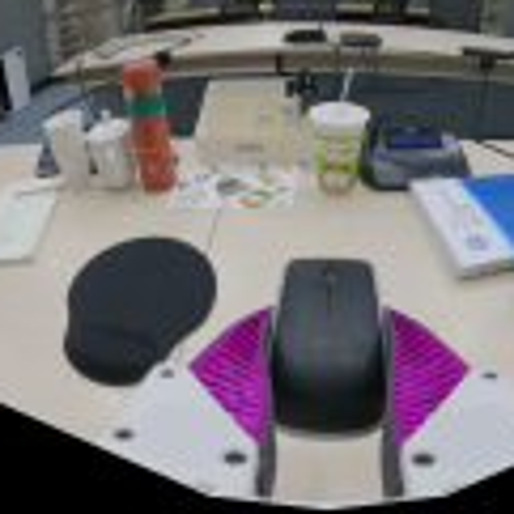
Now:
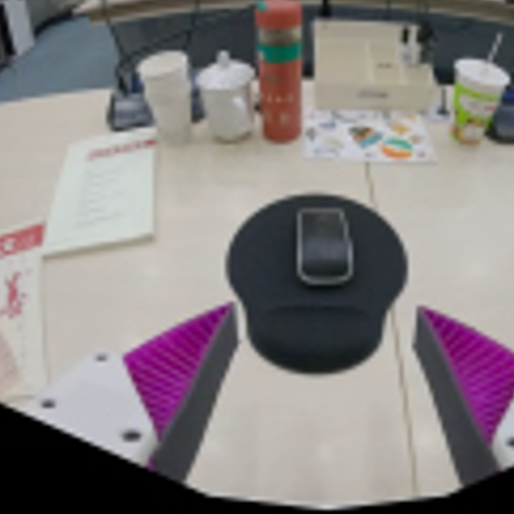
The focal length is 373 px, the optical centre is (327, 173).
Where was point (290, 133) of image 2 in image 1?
[162, 184]
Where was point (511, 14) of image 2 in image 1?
[472, 69]
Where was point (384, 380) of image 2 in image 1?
[150, 403]
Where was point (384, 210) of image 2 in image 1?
[214, 254]
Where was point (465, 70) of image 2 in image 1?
[316, 113]
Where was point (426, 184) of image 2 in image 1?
[271, 232]
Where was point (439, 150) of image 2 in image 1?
[300, 200]
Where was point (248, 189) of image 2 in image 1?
[111, 229]
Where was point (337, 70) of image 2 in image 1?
[222, 126]
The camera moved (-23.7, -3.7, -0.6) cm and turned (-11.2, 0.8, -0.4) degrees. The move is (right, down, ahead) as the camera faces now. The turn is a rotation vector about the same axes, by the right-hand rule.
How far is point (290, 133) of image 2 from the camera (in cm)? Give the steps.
Match in image 1: (162, 184)
Lens distortion: too large to triangulate
Estimated depth ~ 59.6 cm
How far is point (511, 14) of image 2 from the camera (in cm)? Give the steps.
Match in image 1: (472, 69)
Lens distortion: too large to triangulate
Estimated depth ~ 159.2 cm
